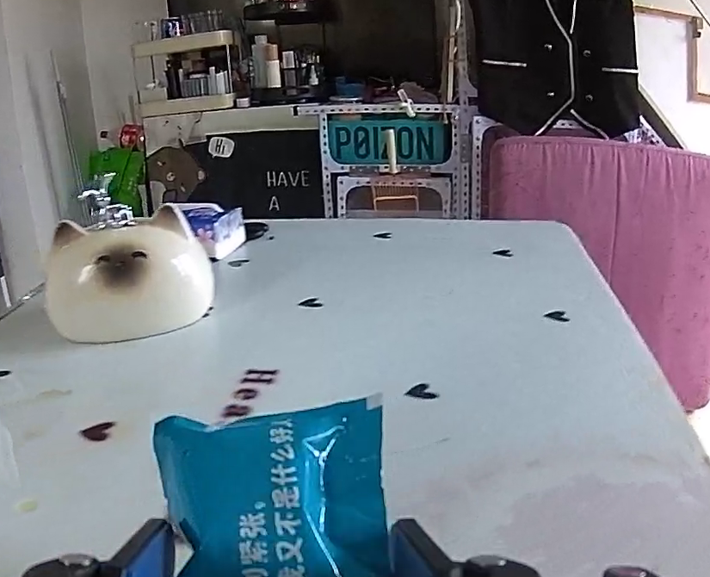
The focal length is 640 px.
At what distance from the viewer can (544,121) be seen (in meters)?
1.693

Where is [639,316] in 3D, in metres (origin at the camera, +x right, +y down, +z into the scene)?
(0.803, 0.058, 1.687)

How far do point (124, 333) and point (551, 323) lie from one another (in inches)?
16.28

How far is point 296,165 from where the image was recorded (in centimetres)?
191.7

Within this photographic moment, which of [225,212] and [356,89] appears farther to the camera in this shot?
[356,89]

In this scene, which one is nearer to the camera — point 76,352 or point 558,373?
point 558,373

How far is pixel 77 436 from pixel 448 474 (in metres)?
0.272

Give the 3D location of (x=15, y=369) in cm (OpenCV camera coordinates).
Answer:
(-31.9, 7.1, 54.2)

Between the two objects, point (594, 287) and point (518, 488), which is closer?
point (518, 488)

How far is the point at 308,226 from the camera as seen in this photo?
37.39 inches

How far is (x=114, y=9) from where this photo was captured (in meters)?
2.185

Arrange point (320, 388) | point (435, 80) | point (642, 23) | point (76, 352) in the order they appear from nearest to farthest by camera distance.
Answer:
1. point (320, 388)
2. point (76, 352)
3. point (642, 23)
4. point (435, 80)

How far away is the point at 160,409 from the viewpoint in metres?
0.473

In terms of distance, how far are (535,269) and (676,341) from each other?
1202 millimetres

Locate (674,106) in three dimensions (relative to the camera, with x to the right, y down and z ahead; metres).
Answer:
(0.935, -0.551, 1.659)

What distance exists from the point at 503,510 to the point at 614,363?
0.230 metres

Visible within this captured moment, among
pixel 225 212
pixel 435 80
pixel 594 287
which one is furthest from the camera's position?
pixel 435 80

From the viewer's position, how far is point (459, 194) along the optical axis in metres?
1.837

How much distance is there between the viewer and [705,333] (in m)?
1.681

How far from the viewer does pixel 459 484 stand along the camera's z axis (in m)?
0.383

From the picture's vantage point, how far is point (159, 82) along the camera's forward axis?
1.926 m

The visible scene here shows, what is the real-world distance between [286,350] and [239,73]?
1.609 meters

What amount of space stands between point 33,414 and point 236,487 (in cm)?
40.8
